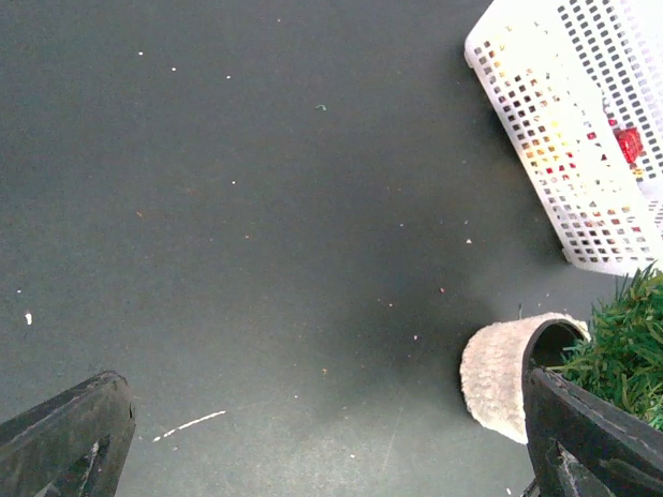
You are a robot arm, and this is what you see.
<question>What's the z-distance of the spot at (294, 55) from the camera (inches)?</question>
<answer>12.6 inches.</answer>
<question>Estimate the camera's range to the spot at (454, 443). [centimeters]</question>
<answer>33.8 centimeters.</answer>
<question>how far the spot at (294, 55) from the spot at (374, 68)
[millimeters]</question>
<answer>78 millimeters.</answer>
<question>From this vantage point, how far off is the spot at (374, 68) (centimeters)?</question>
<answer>36.1 centimeters.</answer>
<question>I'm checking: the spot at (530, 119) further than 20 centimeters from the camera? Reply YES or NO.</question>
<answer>YES.</answer>
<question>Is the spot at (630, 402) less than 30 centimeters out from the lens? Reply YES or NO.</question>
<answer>YES.</answer>
